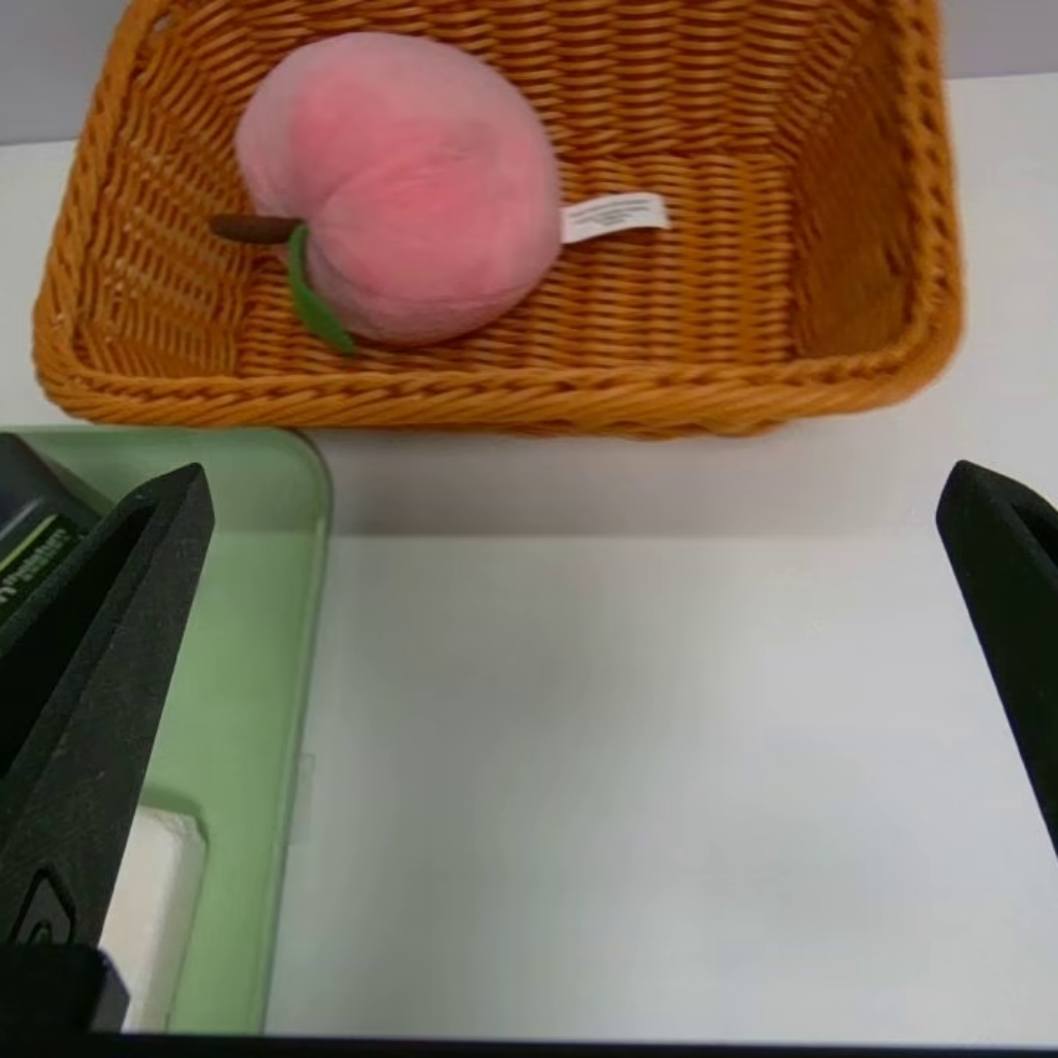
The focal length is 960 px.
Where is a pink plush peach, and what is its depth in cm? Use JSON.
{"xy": [403, 193], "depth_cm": 31.0}
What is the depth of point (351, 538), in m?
0.37
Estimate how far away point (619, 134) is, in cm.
39.2
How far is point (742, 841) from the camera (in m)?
0.31
